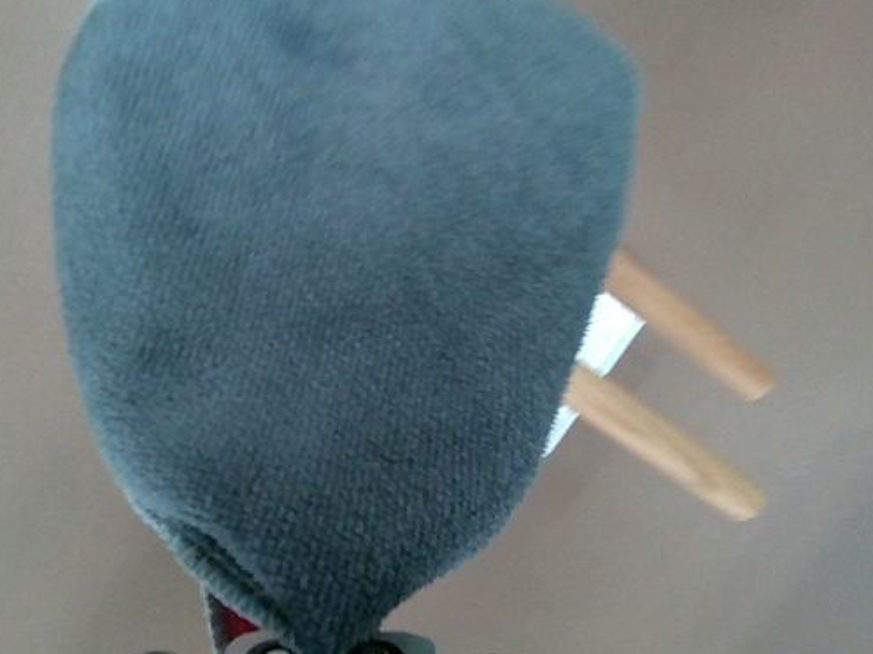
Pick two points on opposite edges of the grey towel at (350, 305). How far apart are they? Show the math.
Physical size ≈ 11.1 cm
Edge pixels: (55, 203), (565, 380)
Size in pixels = √((565 − 55)² + (380 − 203)²) = 540 px
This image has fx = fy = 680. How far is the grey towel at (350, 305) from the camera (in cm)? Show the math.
Distance = focal length × physical size ÷ size in pixels = 680 × 11.1 ÷ 540 = 14.0 cm
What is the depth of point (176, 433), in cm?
12.2
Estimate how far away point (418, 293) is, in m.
0.14
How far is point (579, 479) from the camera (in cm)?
36.3
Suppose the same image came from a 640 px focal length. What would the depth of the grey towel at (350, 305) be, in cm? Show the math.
Distance = focal length × physical size ÷ size in pixels = 640 × 11.1 ÷ 540 = 13.2 cm
